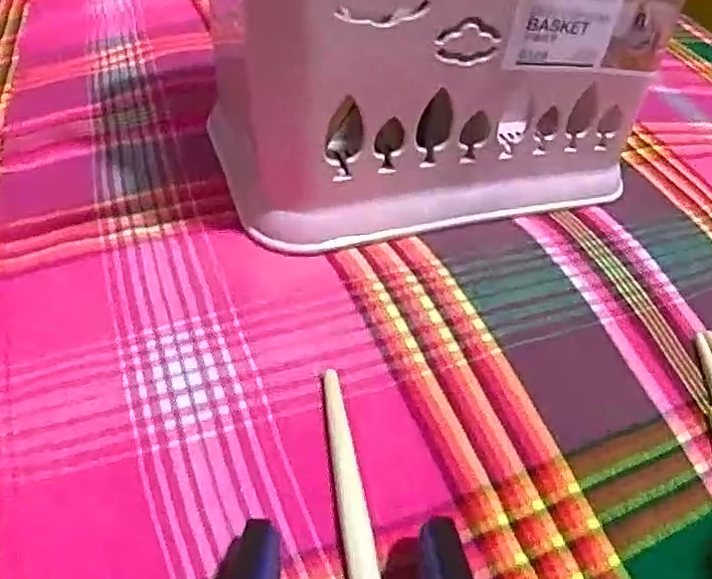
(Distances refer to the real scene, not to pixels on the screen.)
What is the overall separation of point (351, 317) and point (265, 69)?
0.230 ft

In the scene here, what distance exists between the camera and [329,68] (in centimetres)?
14.8

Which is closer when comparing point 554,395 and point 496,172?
point 554,395

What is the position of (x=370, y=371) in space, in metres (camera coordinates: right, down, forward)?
(0.004, 0.021, 0.154)

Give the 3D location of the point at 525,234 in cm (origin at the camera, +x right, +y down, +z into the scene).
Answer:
(5.6, -1.9, 19.8)

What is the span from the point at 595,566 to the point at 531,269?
93 mm

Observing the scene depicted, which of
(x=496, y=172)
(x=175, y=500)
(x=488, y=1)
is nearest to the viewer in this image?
(x=175, y=500)

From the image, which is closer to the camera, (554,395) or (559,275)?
(554,395)

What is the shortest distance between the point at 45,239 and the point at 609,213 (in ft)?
0.645

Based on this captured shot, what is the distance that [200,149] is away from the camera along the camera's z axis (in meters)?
0.220

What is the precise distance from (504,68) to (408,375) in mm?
92

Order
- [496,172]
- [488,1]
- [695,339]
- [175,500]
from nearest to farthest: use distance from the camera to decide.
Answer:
[175,500], [488,1], [695,339], [496,172]

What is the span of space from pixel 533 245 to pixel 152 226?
0.401 feet

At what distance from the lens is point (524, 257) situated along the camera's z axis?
0.188 meters

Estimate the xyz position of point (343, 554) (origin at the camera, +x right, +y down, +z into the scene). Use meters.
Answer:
(-0.003, 0.056, 0.121)

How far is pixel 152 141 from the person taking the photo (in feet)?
0.728

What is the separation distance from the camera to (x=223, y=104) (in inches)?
8.55

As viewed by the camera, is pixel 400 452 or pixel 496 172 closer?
pixel 400 452

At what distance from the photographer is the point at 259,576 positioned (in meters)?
0.093

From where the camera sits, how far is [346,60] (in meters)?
0.147

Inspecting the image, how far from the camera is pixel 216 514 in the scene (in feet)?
0.408

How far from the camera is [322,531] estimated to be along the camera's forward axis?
124 millimetres

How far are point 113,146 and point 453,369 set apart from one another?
15.4cm
